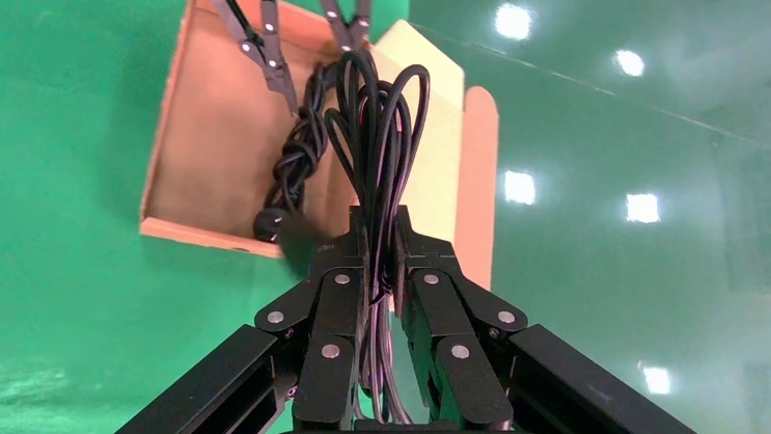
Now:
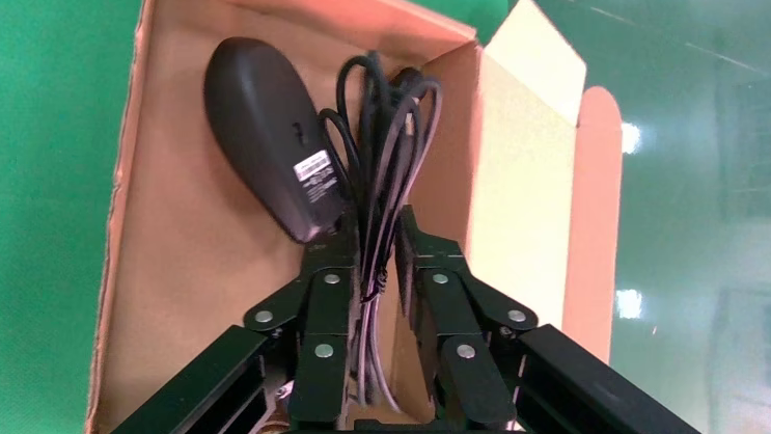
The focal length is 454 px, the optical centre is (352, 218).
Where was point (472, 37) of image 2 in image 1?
[366, 39]
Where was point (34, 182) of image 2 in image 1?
[129, 96]
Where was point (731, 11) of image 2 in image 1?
[600, 53]
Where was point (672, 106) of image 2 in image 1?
[550, 110]
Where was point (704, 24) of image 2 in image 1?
[576, 59]
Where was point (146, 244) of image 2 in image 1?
[181, 133]
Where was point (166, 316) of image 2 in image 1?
[188, 172]
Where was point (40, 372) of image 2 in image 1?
[122, 188]
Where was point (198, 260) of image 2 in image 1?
[207, 147]
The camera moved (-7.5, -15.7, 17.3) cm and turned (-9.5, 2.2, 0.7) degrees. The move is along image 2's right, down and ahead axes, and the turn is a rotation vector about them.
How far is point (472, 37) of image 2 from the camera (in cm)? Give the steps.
Same point in image 1: (366, 39)
Lens distortion: small
Without the rotation = (366, 39) rotated by (9.5, -2.2, -0.7) degrees = (346, -55)
Disparity in x = 346 - 472 = -126 px
Pixels from centre = 346 - 352 = -6 px
Depth = (focal length * move right - pixels from centre * move ahead) / disparity = (454 * (-7.5) - (-6) * 17.3) / (-126) = (-3405 - (-103.8)) / (-126) = -3301.2 / (-126) = 26.2 cm
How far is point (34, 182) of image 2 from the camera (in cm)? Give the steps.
Same point in image 1: (129, 96)
Lens distortion: small
Without the rotation = (129, 96) rotated by (9.5, -2.2, -0.7) degrees = (90, 10)
Disparity in y = 10 - 182 = -172 px
Pixels from centre = 10 - 218 = -208 px
Depth = (focal length * move down - pixels from centre * move ahead) / disparity = (454 * (-15.7) - (-208) * 17.3) / (-172) = (-7127.8 - (-3598.4)) / (-172) = -3529.4 / (-172) = 20.5 cm
